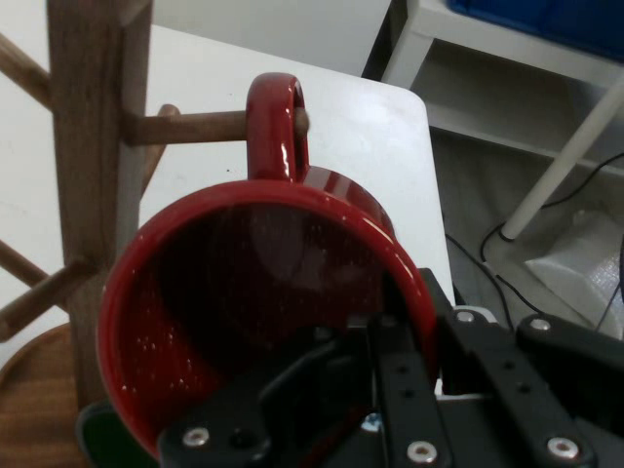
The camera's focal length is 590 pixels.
Question: How much more depth does the spot at (230, 243) have than the spot at (64, 47)?
A. 0.057 m B. 0.112 m C. 0.219 m
Answer: A.

Question: How far apart are the spot at (182, 350) and the red mug located at (254, 293) in real space, point to point?
A. 0.036 m B. 0.062 m C. 0.021 m D. 0.107 m
Answer: A.

Question: Distance of the spot at (542, 279) from the lens?
A. 1.318 m B. 2.745 m
Answer: A.

Question: Tell me how far it is between the spot at (58, 315) and the spot at (551, 46).
A. 1.000 m B. 4.742 m C. 2.178 m D. 10.325 m
Answer: A.

Question: Tell me how far into the scene the red mug located at (254, 293) sits, measured from the camera.
A. 0.228 m B. 0.638 m C. 0.381 m
Answer: A.

Question: Estimate the distance between the camera and the spot at (182, 350).
A. 0.206 m B. 0.137 m
Answer: A.

Question: So how far away from us is the spot at (551, 46) in this picture?
A. 1.098 m B. 4.095 m C. 2.120 m
Answer: A.

